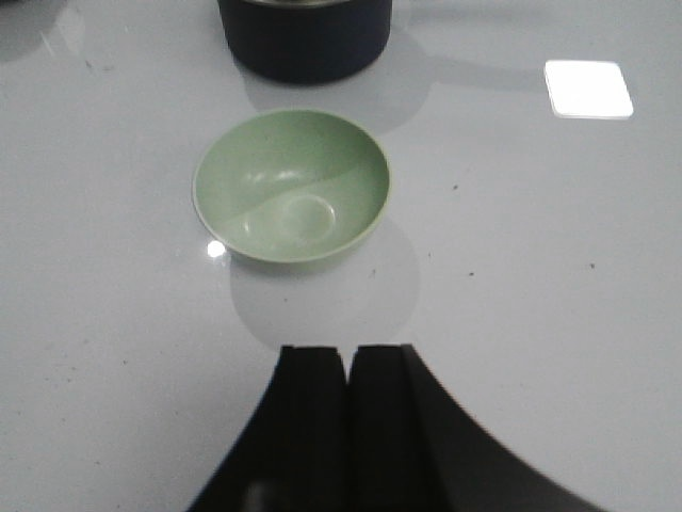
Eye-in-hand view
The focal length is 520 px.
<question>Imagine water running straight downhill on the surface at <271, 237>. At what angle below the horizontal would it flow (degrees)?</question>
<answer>17</answer>
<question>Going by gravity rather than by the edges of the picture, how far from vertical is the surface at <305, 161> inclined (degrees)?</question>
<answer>25</answer>
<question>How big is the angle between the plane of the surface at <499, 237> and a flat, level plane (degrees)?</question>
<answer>0</answer>
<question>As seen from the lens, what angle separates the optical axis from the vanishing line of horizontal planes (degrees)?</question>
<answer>57</answer>
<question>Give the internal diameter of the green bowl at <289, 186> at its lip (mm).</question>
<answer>122</answer>
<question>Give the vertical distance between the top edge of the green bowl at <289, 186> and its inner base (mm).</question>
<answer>54</answer>
